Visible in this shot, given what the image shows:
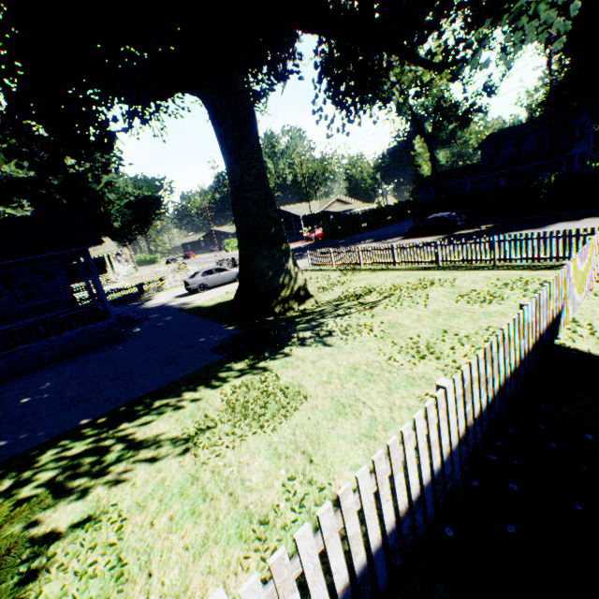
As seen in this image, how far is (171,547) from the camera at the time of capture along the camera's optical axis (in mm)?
3832

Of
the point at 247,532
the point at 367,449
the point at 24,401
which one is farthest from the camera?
the point at 24,401

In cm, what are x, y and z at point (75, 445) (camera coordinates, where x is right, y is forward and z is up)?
(-487, 650, -316)

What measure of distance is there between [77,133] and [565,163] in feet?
161

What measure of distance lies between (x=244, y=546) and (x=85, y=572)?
2.01 m

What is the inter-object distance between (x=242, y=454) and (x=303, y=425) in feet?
3.86

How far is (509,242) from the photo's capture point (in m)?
12.6

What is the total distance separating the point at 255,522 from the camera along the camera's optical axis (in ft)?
12.8

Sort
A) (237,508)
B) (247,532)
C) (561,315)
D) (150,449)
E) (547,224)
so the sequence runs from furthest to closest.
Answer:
(547,224) → (561,315) → (150,449) → (237,508) → (247,532)

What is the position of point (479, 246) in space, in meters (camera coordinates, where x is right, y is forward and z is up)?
(8.13, 13.52, 2.39)

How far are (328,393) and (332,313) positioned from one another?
537cm

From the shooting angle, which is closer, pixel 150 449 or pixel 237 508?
pixel 237 508

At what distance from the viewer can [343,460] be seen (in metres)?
4.59

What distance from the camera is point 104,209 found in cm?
3662

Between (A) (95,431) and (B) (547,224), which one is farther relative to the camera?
(B) (547,224)

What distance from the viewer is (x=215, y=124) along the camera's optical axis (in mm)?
11797

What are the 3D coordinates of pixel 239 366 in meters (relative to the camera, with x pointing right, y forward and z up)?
(-1.74, 8.63, -1.93)

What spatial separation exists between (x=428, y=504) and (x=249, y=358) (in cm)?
625

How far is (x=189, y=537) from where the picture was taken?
3.90 metres

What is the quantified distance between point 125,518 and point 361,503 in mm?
3819

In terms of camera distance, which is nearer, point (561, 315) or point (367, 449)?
point (367, 449)

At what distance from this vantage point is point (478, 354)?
3898 mm

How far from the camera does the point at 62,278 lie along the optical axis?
915 inches
